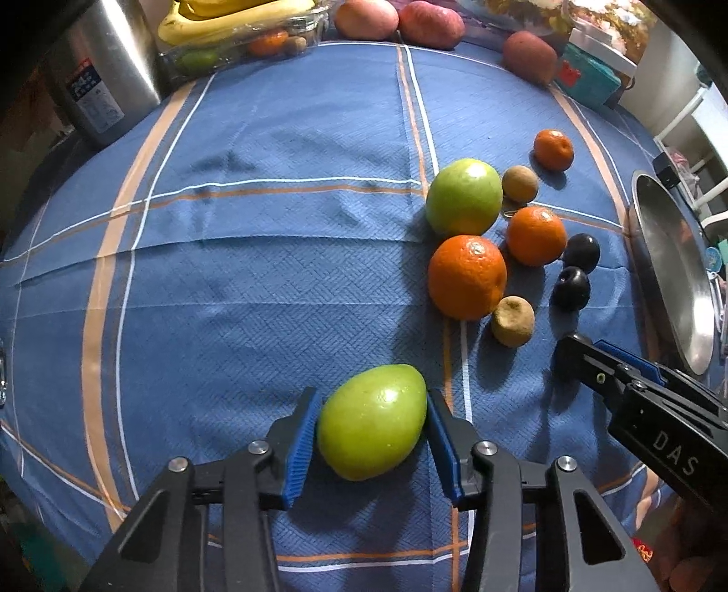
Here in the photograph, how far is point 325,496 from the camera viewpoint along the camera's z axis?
0.12m

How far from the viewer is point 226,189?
14.4 centimetres

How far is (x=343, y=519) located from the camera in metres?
0.11

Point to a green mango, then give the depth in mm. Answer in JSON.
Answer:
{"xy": [371, 431], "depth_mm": 93}

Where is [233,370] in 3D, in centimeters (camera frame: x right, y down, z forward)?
(-6.6, 2.5, 12.5)

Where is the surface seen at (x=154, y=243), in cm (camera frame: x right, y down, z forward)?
(-13.6, -4.9, 13.4)

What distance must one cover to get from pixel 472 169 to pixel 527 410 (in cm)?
13.1

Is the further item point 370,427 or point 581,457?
point 581,457

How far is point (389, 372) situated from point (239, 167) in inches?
6.11

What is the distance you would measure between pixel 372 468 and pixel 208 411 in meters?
0.09

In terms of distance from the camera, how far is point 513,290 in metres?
0.14

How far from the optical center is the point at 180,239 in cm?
13.6

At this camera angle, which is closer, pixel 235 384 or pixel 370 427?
pixel 370 427

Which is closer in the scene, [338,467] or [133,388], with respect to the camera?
[338,467]

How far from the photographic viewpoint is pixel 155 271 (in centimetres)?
13.1

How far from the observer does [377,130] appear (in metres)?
0.16

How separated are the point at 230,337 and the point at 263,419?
1.71 inches

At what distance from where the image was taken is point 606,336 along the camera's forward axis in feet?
0.47
